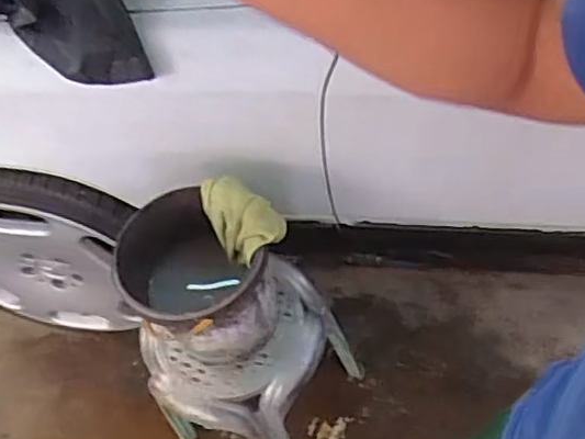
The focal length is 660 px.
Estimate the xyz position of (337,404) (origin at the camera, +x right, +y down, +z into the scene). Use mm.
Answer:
(100, 412, 1463)

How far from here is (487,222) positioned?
1.127m

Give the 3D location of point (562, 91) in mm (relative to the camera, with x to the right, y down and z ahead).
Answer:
(173, -82, 413)

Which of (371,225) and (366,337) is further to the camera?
(366,337)

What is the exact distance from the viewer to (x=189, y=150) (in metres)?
1.087

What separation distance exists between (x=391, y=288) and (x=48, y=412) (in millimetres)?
835

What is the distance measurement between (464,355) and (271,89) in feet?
2.807

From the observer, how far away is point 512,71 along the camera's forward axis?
1.334 feet

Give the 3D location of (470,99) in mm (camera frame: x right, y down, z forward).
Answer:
(116, -79, 426)

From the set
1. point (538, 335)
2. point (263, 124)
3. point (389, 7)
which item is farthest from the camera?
point (538, 335)

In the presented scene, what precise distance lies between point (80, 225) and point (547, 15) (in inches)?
40.84

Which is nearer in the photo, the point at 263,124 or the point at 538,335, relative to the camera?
the point at 263,124

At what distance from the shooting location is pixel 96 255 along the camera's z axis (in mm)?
1318

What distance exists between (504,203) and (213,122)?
0.485 metres

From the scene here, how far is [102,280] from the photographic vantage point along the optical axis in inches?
54.91

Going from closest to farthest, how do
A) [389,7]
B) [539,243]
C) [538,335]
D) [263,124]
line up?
[389,7] → [263,124] → [539,243] → [538,335]

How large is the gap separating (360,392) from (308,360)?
1.366 feet

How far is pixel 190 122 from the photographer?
1046 mm

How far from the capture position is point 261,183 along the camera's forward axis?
1.142m

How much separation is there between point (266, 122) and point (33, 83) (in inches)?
14.32

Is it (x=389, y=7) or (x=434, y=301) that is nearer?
(x=389, y=7)

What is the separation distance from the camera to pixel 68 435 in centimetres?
149.6

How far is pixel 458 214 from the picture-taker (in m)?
1.115
